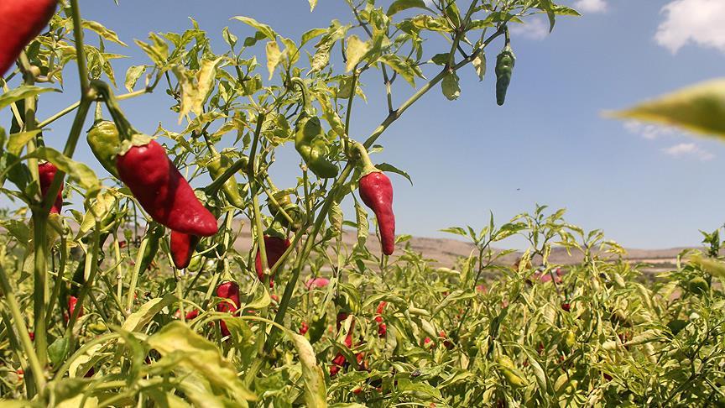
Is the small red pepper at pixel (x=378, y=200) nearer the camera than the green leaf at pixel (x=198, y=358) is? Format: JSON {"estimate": false}
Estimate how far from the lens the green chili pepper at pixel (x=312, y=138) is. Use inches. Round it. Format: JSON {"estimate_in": 27}
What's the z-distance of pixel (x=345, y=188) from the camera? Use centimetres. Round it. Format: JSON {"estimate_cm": 74}
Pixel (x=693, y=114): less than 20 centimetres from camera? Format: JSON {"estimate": false}
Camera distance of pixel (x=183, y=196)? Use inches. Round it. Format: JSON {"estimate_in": 25}
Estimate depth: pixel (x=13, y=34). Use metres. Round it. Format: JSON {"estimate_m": 0.53}
